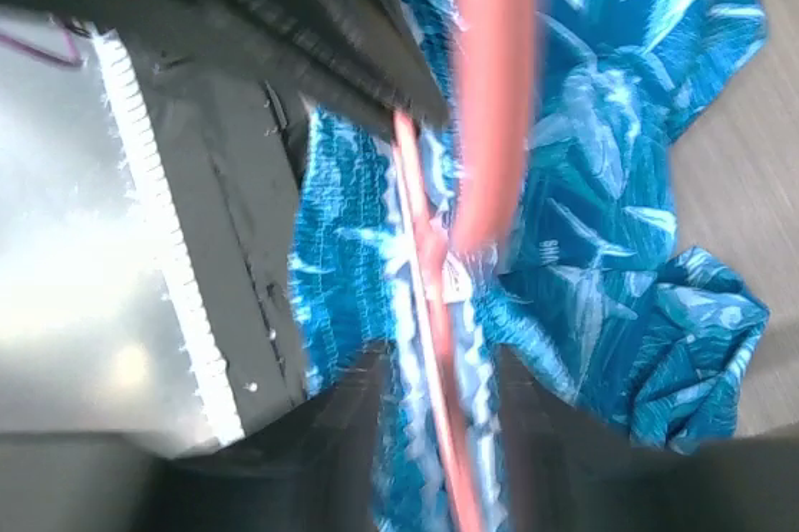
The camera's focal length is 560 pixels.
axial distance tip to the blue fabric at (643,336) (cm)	12.0
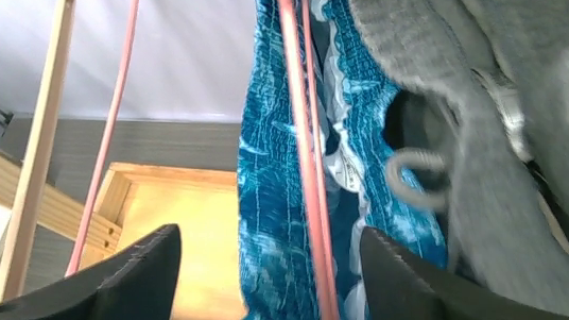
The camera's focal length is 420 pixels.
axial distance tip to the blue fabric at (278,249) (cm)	3.3
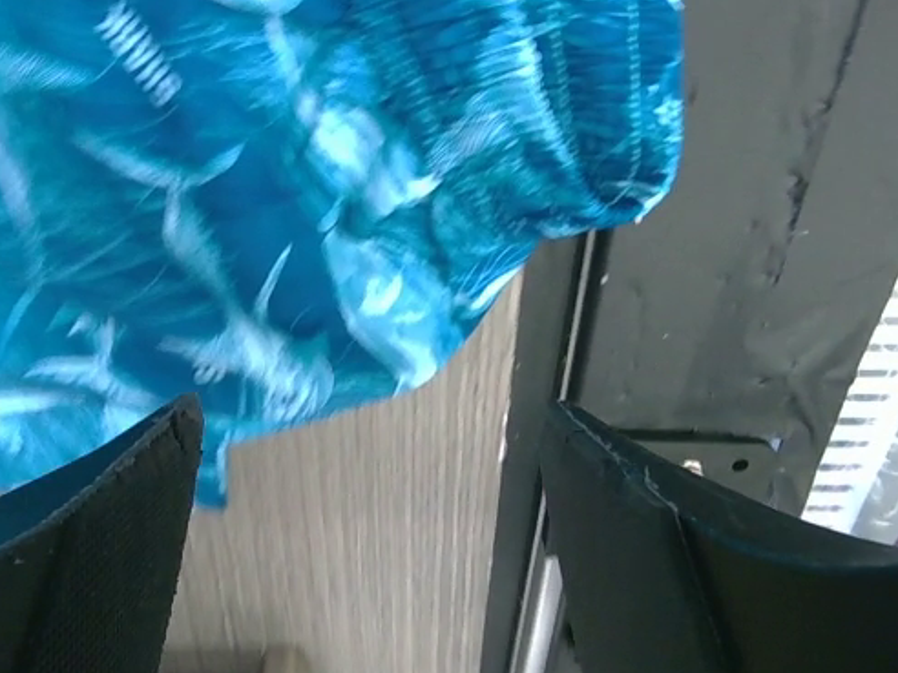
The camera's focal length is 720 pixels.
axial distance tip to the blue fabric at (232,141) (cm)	7.9
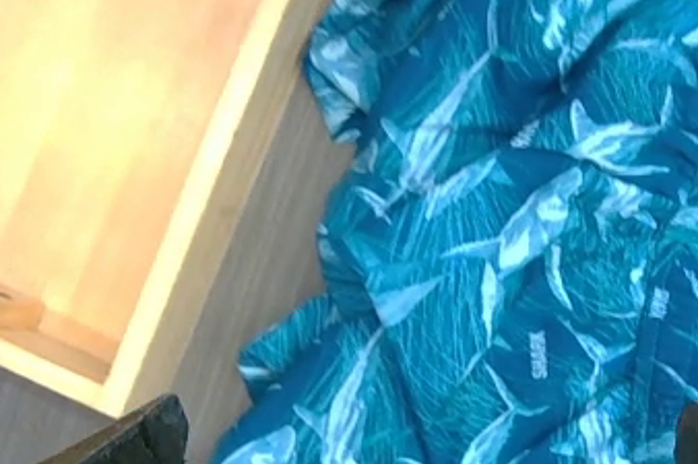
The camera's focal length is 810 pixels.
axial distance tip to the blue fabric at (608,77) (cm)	27.9
